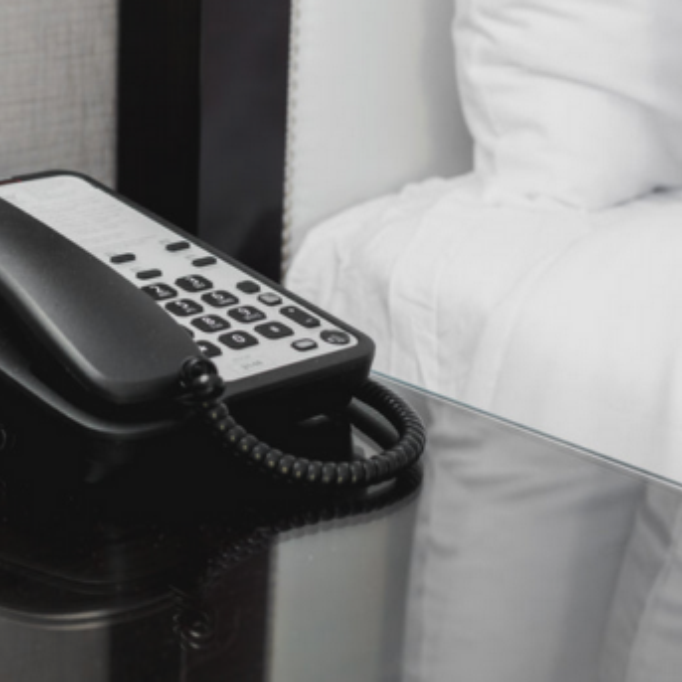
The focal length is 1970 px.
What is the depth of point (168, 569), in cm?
69.8
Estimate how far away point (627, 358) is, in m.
1.00
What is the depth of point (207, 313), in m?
0.80
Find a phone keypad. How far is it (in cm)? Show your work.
Pixel: (183, 279)
Opposite edges: (8, 183), (327, 354)
Span in the image = √((327 − 8)² + (354 − 183)²) = 362 px
Real span ≈ 15.0 cm
Distance = focal length × real span ÷ span in the image = 1970 × 15.0 ÷ 362 = 81.6 cm
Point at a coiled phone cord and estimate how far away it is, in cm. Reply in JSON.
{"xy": [193, 398], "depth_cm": 72.3}
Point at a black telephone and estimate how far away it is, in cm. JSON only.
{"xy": [78, 321], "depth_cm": 72.7}
